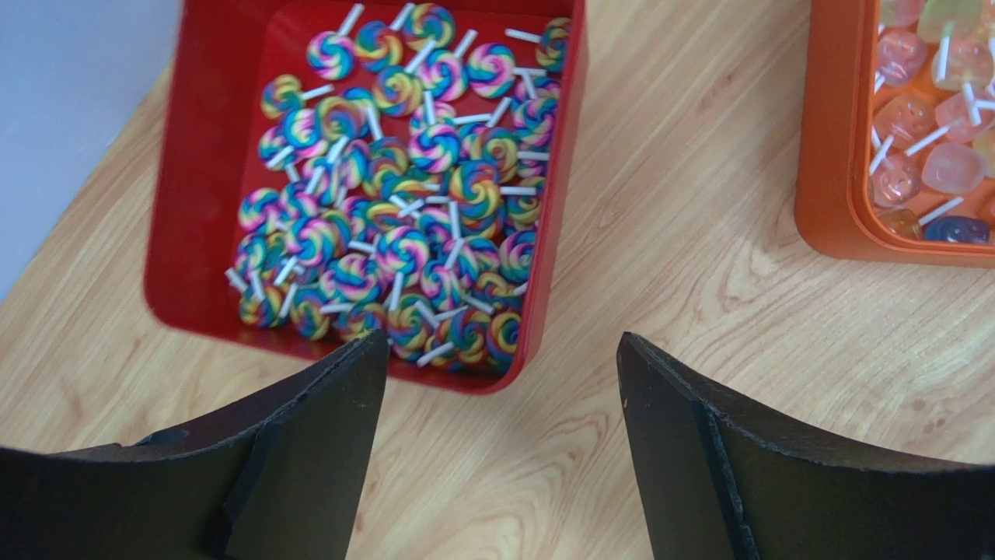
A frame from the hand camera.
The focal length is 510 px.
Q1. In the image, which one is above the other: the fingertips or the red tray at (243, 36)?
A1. the red tray at (243, 36)

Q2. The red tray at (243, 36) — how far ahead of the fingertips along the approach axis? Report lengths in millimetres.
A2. 188 millimetres

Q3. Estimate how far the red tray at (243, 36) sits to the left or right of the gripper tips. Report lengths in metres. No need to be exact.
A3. 0.14 metres left

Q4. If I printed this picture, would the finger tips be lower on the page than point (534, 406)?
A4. no

